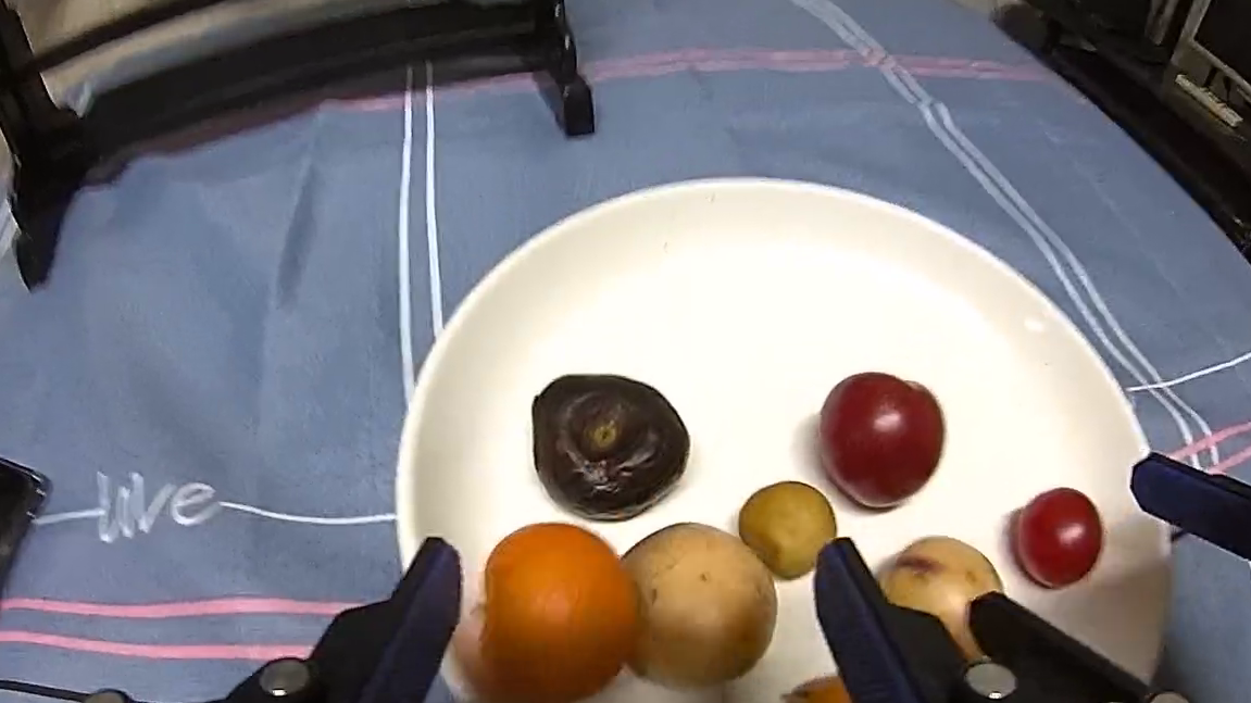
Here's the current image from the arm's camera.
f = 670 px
> To shift a digital zoom from framing the small red fruit at (1055, 537) to framing the small yellow-green fruit at (786, 528), which horizontal direction must the view pan in the image, right or left?
Left
> Knock the small red fruit at (1055, 537) into the small yellow-green fruit at (786, 528): which way does the small yellow-green fruit at (786, 528) go on camera, left or right?
Left
